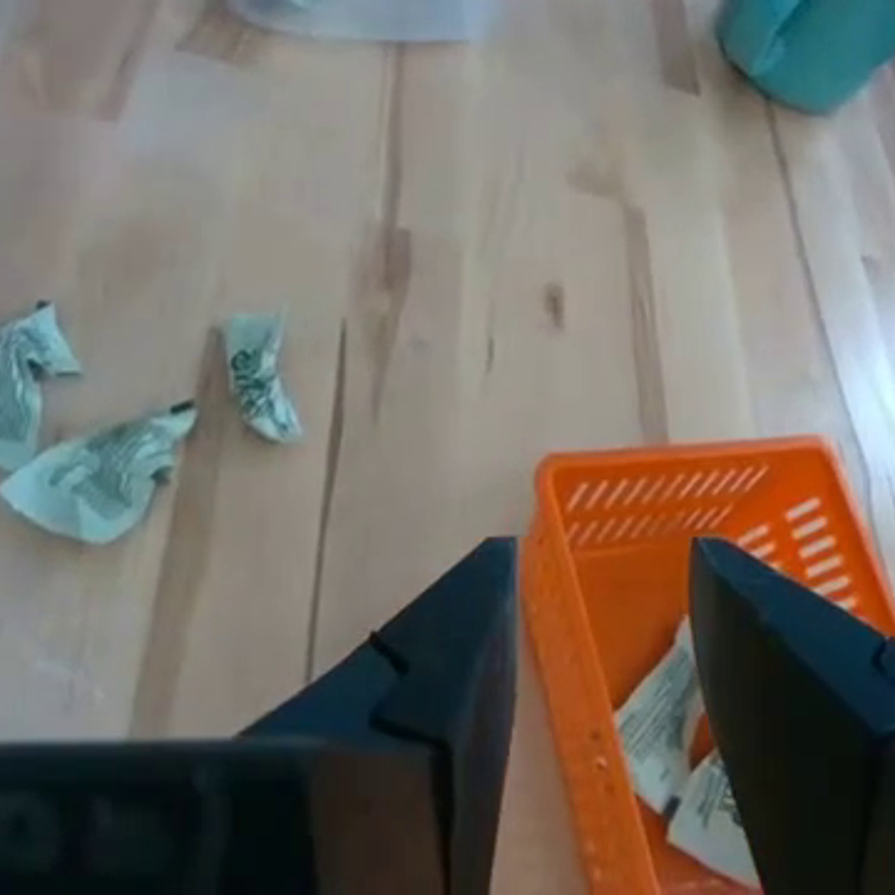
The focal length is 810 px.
**Question:** Is the basket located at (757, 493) at a distance of less than 10 in from the tips of the gripper fingers?
**Answer:** Yes

